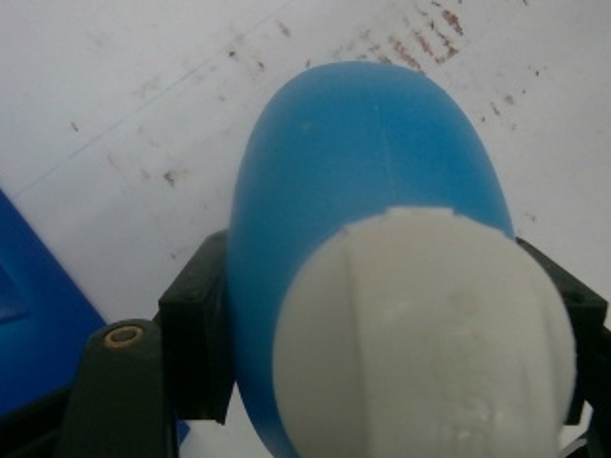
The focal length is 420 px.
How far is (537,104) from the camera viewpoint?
0.231 metres

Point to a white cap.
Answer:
(422, 334)

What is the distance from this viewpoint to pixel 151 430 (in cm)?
5.2

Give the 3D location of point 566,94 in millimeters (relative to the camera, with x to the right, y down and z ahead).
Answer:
(150, -78, 231)

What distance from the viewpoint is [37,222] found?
0.228m

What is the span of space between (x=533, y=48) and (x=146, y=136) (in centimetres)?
22.4

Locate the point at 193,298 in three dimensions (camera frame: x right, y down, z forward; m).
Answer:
(-0.019, 0.012, 0.073)

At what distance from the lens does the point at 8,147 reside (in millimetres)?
228

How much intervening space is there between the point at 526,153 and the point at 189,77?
193 mm

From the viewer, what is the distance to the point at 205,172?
0.229 meters

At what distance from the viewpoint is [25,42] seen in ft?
0.746

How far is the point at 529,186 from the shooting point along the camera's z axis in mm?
232

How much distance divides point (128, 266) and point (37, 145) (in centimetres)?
8.1

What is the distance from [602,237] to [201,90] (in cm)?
24.3

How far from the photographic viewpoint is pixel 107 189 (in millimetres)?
228
